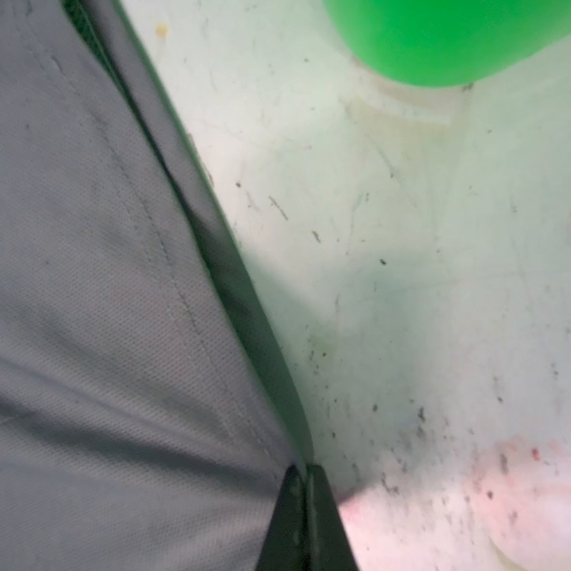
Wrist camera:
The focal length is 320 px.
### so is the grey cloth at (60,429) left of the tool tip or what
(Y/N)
Y

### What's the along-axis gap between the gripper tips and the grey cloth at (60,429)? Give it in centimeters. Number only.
2.4

